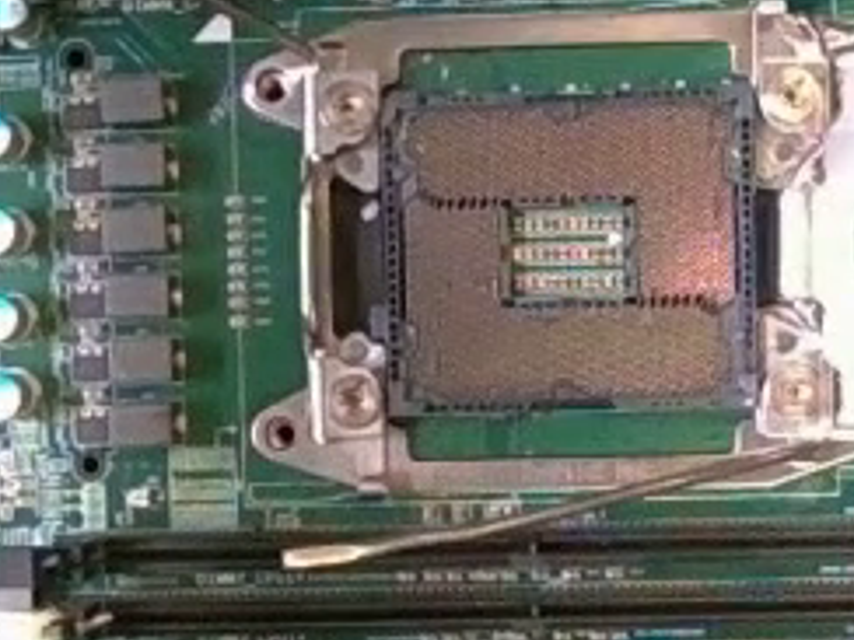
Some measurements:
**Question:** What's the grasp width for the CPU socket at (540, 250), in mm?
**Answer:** 57 millimetres

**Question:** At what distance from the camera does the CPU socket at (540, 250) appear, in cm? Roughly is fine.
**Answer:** 22 centimetres

